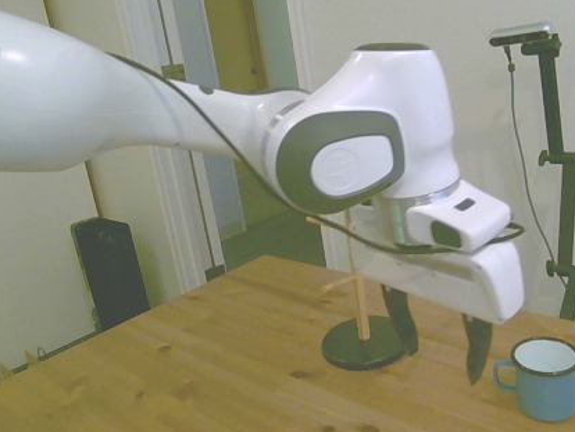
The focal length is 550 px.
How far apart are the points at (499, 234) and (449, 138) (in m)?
0.095
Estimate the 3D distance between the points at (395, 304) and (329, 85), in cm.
26.9
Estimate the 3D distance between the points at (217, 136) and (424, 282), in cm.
24.6
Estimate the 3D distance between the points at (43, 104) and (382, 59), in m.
0.250
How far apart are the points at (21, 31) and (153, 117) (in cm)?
14.0
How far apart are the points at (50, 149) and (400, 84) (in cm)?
26.4
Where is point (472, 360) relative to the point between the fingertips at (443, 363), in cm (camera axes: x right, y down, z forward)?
2.0, -2.0, -5.5
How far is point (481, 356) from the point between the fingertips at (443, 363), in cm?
6.2
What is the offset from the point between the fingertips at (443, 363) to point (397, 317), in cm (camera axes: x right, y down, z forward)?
-5.0, -4.8, 1.0
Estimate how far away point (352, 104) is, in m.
0.445
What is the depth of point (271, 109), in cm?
49.9
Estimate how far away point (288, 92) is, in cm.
53.7
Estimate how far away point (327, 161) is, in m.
0.431
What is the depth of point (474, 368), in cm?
55.3
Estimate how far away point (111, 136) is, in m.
0.424
